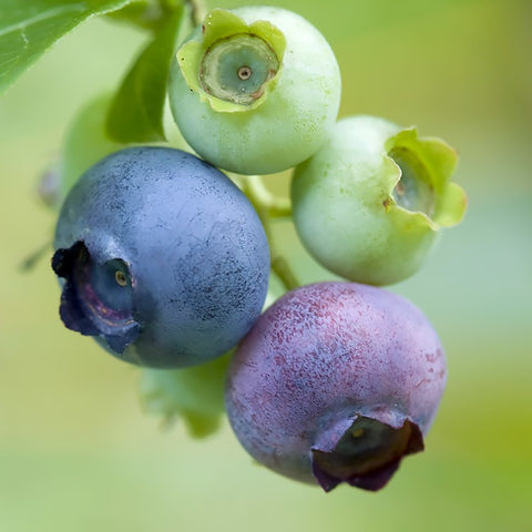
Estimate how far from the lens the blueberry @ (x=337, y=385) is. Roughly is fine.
In camera coordinates, the blueberry @ (x=337, y=385) has a depth of 8 cm.

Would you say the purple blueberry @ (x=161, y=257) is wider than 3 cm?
no

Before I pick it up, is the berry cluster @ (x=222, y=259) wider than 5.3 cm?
no

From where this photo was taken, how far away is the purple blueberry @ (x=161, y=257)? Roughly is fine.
Seen from the camera, the purple blueberry @ (x=161, y=257) lies at a depth of 8 cm.

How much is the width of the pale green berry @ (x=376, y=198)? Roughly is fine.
For the pale green berry @ (x=376, y=198), the width is 1 cm.

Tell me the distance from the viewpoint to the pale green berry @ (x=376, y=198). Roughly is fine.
Seen from the camera, the pale green berry @ (x=376, y=198) lies at a depth of 9 cm.

